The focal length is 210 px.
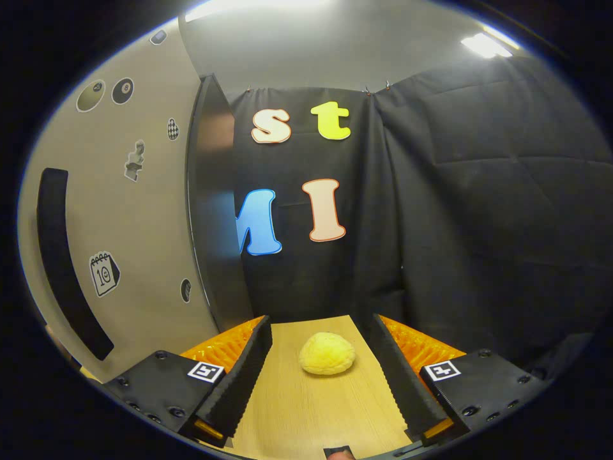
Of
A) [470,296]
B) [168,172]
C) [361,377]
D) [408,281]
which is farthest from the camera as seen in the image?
[408,281]

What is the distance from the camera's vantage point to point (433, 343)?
0.269ft

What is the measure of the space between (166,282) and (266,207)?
595 millimetres

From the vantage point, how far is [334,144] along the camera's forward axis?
2.793 feet

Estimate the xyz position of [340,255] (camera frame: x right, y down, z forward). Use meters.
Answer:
(0.139, 0.119, 0.834)

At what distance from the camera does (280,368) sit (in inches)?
17.37

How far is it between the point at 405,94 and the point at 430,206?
629mm

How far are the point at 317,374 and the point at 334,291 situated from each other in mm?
456

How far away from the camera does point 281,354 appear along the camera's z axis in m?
0.52

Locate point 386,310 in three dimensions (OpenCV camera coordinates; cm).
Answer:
(34.5, 40.0, 77.8)

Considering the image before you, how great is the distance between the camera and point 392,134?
789 millimetres

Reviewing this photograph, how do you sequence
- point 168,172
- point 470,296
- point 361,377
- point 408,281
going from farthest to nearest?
point 408,281 → point 470,296 → point 361,377 → point 168,172

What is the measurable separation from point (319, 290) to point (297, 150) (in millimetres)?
688

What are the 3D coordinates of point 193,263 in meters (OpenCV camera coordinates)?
(-0.208, 0.067, 0.329)

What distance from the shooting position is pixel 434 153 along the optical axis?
1.997 feet

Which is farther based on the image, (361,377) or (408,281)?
(408,281)

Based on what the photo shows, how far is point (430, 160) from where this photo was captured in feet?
2.07

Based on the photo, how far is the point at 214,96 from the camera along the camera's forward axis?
368 mm

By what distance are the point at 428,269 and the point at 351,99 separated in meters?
1.02

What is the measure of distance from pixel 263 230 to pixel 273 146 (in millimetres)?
412

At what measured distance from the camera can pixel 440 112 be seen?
0.54 metres

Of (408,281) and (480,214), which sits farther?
(408,281)

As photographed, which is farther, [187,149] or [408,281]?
[408,281]
